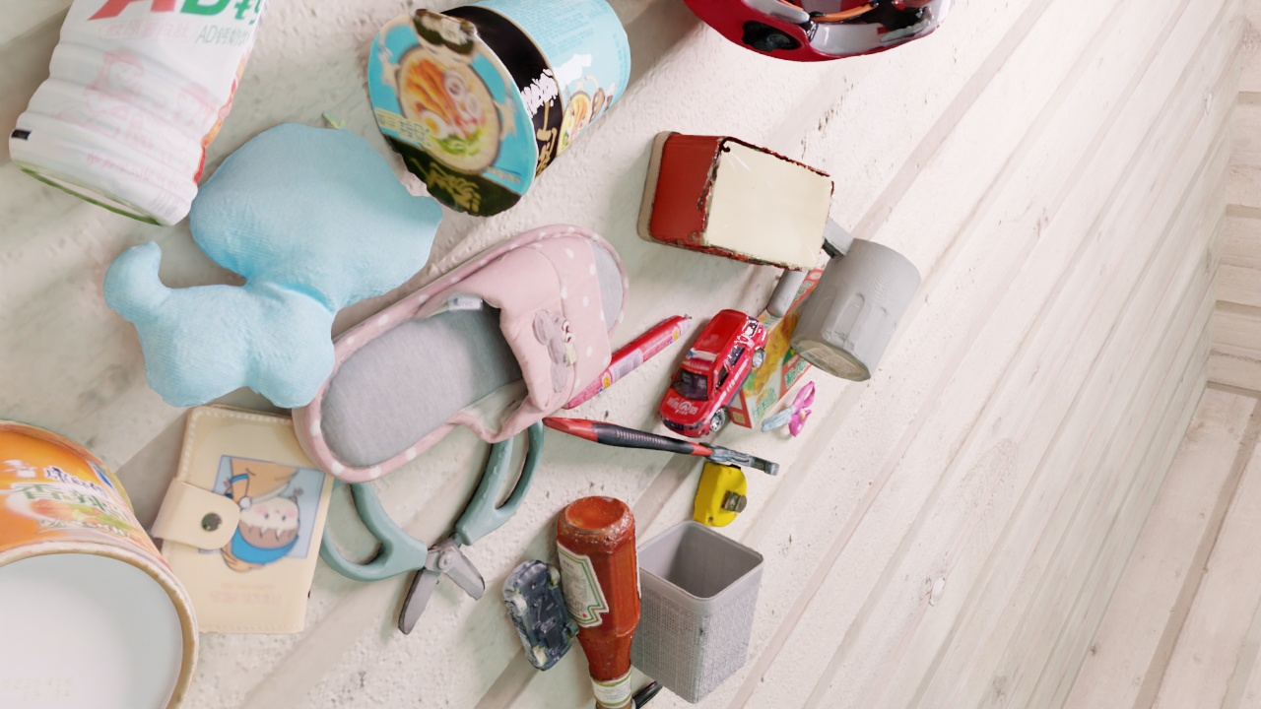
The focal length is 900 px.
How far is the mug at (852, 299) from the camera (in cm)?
80.3
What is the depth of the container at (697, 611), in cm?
77.3
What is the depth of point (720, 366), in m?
0.722
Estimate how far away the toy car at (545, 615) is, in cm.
66.3
